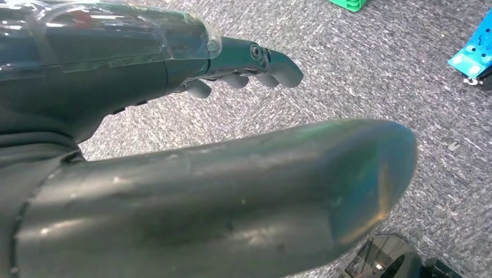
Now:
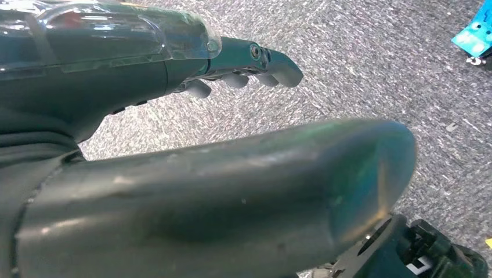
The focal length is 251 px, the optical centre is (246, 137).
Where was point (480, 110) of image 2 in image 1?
[480, 129]
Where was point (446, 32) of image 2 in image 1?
[441, 53]
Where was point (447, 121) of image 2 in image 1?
[448, 140]
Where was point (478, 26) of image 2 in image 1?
[473, 49]
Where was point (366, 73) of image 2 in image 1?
[366, 94]
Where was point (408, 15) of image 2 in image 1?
[403, 38]
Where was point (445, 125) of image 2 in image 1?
[447, 145]
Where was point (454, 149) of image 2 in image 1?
[458, 168]
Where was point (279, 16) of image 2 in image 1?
[277, 39]
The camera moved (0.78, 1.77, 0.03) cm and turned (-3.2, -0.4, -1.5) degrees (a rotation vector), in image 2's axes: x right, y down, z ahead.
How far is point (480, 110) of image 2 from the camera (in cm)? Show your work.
Same point in image 1: (480, 129)
Lens distortion: small
With the camera's turn undone = (480, 129) rotated by (3.2, 0.4, 1.5) degrees = (484, 121)
Shift in y = 121 − 110 = 11 px
Pixels from centre = 121 − 137 = -16 px
Depth = (focal length × move down − pixels from centre × move ahead) ÷ shift = (251 × 1.77 − (-16) × 0.03) ÷ 11 = (444.27 − (-0.48)) ÷ 11 = 444.75 ÷ 11 = 40.4 cm
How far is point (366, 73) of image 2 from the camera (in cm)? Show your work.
Same point in image 1: (366, 94)
Lens distortion: small
With the camera's turn undone = (366, 94) rotated by (3.2, 0.4, 1.5) degrees = (371, 82)
Shift in y = 82 − 73 = 9 px, too small to triangulate
Estimated depth ≈ 48.1 cm
